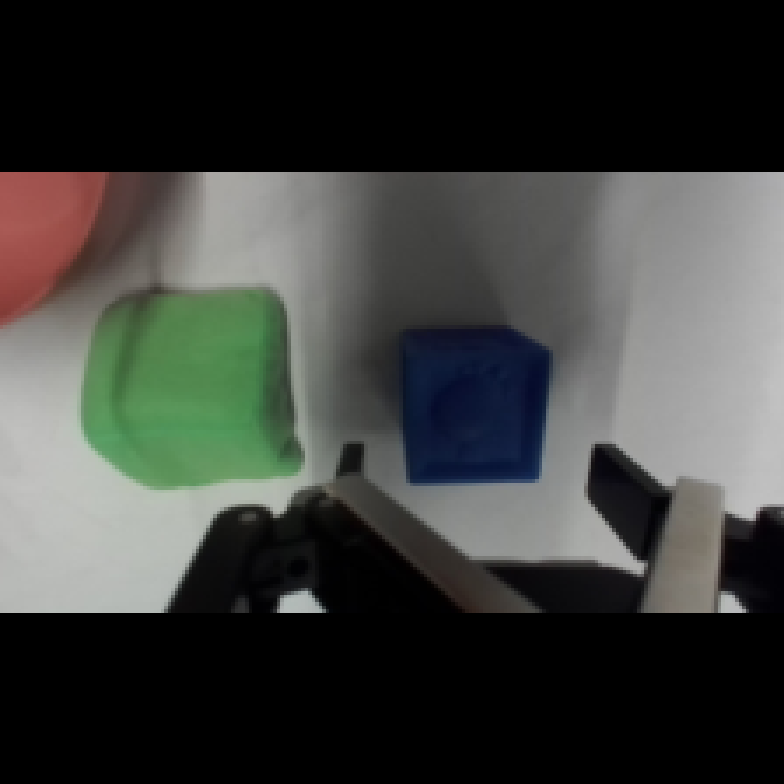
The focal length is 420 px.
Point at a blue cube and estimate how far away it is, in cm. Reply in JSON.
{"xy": [474, 404], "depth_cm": 15.9}
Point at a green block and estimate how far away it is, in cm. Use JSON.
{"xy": [190, 386], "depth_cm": 16.9}
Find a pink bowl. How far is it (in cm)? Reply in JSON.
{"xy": [43, 236], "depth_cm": 18.8}
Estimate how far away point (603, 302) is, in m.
0.20
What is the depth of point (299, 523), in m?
0.11
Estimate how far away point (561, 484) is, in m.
0.23
